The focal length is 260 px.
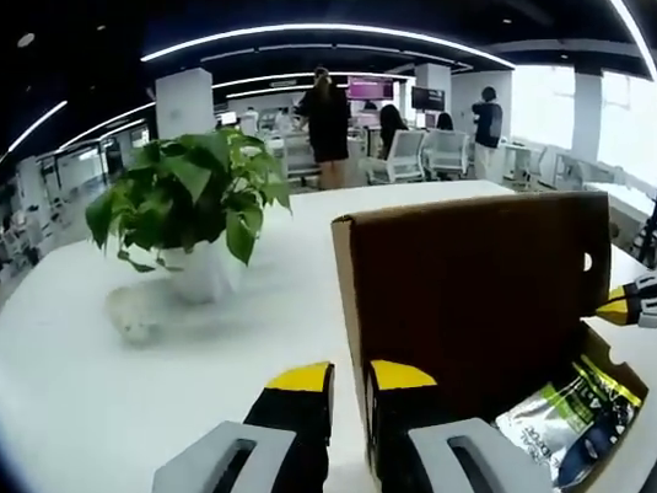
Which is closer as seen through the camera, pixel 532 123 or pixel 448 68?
pixel 532 123

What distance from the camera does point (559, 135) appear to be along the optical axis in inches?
125.46

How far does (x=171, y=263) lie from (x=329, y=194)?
2.238 feet

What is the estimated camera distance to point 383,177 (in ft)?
8.750

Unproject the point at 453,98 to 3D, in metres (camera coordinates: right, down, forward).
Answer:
(3.314, -4.053, 5.648)

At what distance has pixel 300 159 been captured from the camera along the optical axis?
9.810 feet

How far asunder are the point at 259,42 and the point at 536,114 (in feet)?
18.732

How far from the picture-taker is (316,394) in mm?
79

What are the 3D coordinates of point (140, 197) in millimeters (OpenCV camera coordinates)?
(-266, -68, 290)

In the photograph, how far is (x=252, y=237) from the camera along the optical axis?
1.118ft

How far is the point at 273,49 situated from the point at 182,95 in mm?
2021

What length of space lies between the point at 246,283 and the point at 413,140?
250.2 centimetres

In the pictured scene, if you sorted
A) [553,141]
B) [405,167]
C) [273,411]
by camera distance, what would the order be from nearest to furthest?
[273,411] → [405,167] → [553,141]

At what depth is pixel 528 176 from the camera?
3615mm

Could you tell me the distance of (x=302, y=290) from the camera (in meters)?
0.462

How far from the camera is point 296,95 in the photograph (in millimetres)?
5715

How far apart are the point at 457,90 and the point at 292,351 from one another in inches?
298.27

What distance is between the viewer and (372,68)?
18.091 ft

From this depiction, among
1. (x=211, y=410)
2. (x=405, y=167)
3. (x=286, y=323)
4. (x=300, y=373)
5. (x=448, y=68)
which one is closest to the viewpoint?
(x=300, y=373)

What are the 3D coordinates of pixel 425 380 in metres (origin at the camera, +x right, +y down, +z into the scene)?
(0.036, 0.051, 0.085)

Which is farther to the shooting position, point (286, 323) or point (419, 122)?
point (419, 122)

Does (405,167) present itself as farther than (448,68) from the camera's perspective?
No

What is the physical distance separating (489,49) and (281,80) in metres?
4.872
